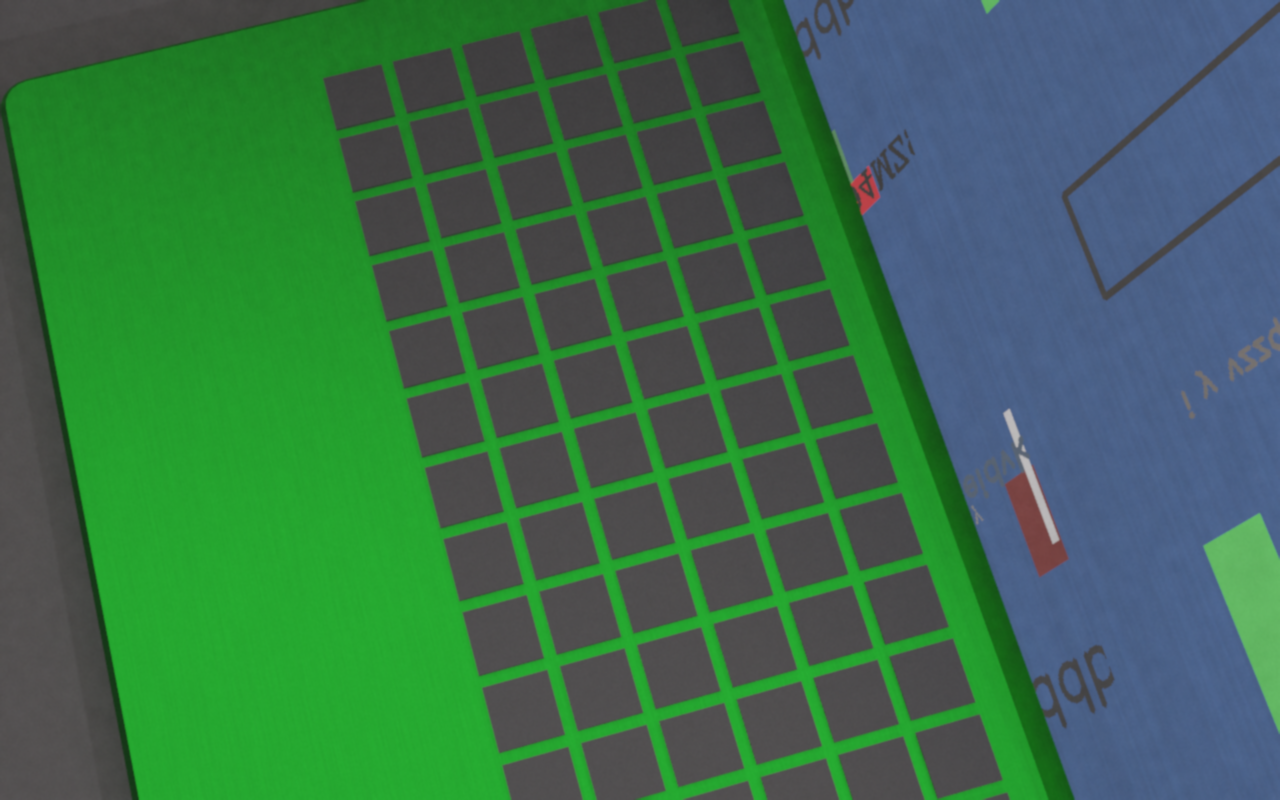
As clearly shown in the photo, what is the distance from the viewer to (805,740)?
0.457 metres

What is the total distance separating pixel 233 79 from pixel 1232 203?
26.5cm

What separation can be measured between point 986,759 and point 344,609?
0.511ft

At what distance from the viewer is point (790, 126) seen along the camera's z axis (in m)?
0.517

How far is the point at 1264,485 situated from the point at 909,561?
0.105m

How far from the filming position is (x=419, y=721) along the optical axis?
459mm

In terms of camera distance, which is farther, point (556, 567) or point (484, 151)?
point (484, 151)

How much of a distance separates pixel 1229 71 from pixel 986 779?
0.171m

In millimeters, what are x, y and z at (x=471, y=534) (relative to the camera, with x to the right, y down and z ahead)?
(-41, 33, 474)

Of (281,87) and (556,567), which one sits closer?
(556,567)

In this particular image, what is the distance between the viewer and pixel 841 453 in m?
0.483

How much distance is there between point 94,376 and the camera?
0.489 metres

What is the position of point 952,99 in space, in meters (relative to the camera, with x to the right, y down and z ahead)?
(0.074, -0.071, 0.464)

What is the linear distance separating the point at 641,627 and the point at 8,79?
233mm

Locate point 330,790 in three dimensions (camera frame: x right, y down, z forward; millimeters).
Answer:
(-72, 90, 452)

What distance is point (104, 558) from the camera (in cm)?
47.2

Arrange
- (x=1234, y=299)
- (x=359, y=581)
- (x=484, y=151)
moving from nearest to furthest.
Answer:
(x=1234, y=299)
(x=359, y=581)
(x=484, y=151)

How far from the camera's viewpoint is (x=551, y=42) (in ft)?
1.722

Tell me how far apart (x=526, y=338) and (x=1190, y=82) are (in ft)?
0.579

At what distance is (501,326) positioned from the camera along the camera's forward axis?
494 millimetres

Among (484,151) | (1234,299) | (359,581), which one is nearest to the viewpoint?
(1234,299)

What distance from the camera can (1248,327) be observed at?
391 mm

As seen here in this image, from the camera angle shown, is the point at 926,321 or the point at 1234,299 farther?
the point at 926,321
